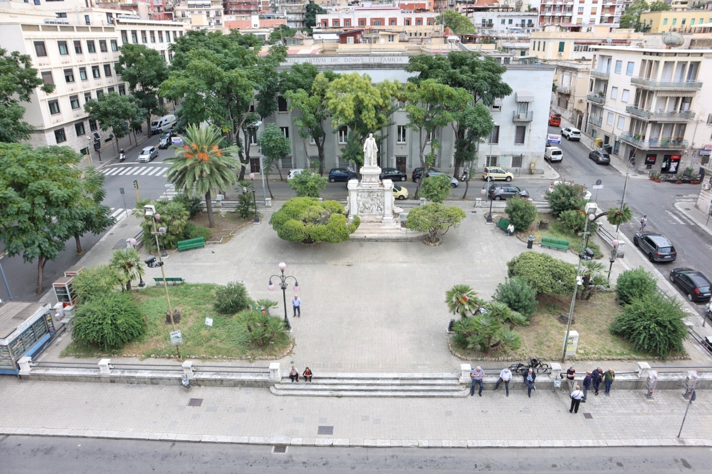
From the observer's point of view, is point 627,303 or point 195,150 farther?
point 195,150

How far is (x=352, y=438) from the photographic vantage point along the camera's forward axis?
18688 mm

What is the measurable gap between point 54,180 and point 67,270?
21.4 ft

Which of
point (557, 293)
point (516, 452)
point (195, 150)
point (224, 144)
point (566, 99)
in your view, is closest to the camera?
point (516, 452)

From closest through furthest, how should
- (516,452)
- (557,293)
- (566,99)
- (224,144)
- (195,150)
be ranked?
(516,452) < (557,293) < (195,150) < (224,144) < (566,99)

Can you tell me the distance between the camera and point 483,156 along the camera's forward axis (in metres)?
47.6

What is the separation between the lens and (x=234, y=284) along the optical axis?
26891 millimetres

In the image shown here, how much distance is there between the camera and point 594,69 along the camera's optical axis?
5684cm

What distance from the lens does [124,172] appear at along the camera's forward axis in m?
49.2

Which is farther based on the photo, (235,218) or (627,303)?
(235,218)

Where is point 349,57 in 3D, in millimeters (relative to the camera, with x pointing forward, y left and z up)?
(47500, 614, 17205)

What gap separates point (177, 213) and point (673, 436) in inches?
1137

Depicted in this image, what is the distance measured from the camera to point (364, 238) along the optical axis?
113 feet

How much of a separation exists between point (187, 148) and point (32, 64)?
2163 centimetres

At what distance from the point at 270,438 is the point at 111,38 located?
5703 centimetres

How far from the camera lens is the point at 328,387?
20922 mm

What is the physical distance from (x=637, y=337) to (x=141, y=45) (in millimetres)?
58274

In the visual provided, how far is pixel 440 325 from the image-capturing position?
977 inches

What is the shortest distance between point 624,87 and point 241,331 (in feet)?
152

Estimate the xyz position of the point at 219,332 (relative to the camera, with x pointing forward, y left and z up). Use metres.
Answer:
(24.19, 6.67, -4.69)

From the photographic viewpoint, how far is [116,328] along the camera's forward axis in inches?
896

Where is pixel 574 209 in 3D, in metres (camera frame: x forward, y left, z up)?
(35.34, -15.61, 1.94)
